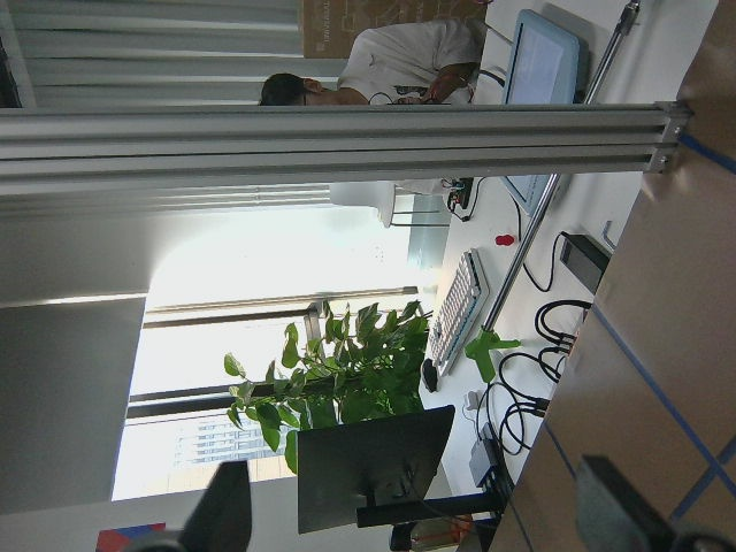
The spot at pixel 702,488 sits 53.1 centimeters from the camera.
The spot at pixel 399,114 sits 45.5 centimeters from the camera.
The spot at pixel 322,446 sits 103.2 centimeters from the camera.
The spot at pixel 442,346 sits 144.1 centimeters from the camera.
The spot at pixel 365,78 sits 147.6 centimeters from the camera.
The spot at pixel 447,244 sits 144.4 centimeters from the camera.
